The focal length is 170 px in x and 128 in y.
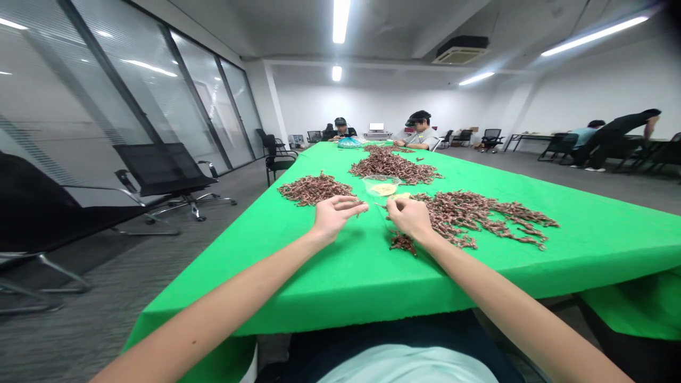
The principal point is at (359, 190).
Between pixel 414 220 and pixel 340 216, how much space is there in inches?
5.51

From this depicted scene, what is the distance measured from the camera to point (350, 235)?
0.389m

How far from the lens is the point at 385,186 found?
0.641 metres

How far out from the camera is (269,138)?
2229mm

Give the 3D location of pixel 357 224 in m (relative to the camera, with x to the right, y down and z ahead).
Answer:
(-0.004, 0.117, 0.435)

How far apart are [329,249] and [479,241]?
326 mm

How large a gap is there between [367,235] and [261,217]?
30.2cm

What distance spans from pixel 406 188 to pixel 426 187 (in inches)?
3.01

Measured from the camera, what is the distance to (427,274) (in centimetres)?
28.1

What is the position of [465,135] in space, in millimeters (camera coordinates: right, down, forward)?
(4869, -3367, 7677)

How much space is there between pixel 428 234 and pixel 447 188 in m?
0.426

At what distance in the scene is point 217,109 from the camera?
5.464 m

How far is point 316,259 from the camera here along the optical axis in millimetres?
317

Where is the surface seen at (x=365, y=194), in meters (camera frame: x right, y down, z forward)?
(0.024, 0.017, 0.622)

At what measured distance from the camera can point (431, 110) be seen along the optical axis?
6.785m

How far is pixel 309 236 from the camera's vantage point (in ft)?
0.947

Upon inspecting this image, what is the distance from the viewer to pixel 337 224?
1.012 ft
